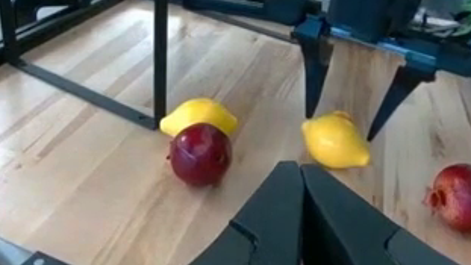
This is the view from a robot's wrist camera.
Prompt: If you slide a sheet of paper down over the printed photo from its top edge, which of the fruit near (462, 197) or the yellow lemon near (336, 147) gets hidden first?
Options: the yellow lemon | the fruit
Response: the yellow lemon

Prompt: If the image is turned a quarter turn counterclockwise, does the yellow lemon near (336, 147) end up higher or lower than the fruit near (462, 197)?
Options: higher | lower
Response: lower

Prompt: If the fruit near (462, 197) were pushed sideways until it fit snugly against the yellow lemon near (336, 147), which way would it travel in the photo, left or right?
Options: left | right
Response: left

